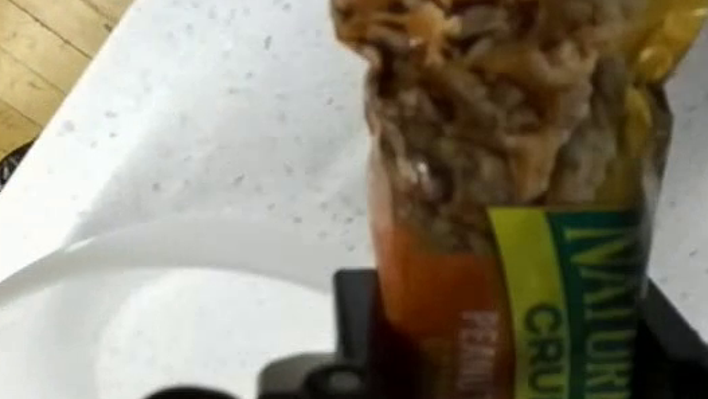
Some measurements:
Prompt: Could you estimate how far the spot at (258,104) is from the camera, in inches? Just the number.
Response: 12.4

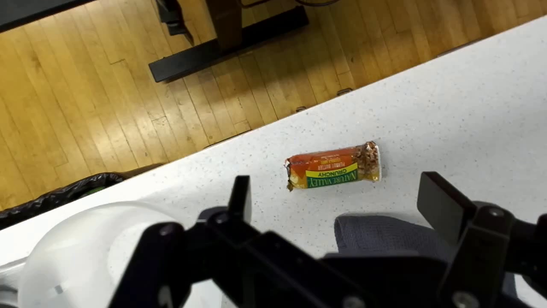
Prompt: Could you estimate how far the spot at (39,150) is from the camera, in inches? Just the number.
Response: 46.2

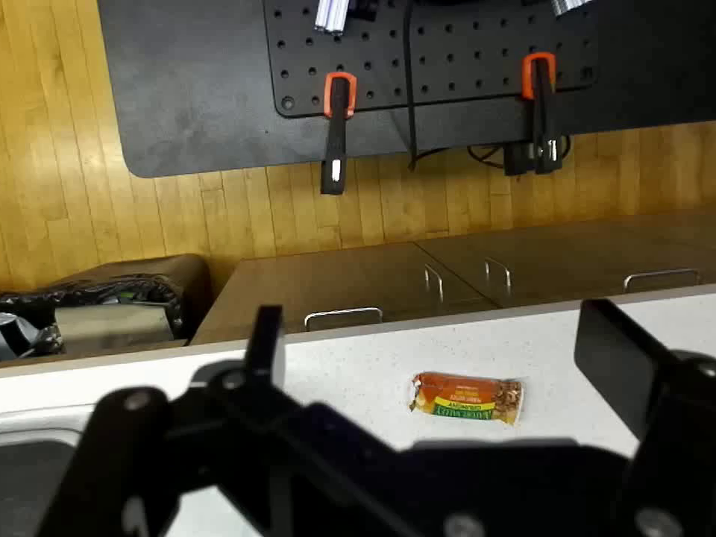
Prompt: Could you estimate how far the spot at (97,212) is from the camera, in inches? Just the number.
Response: 53.7

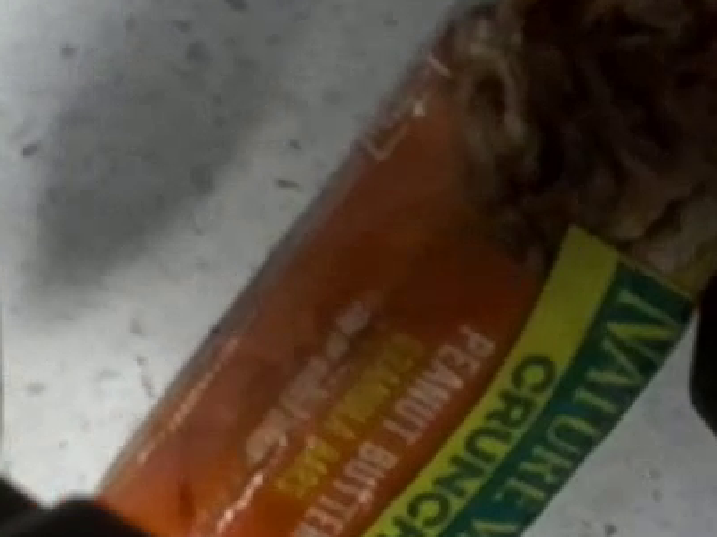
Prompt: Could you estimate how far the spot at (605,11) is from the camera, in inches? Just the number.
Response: 5.6

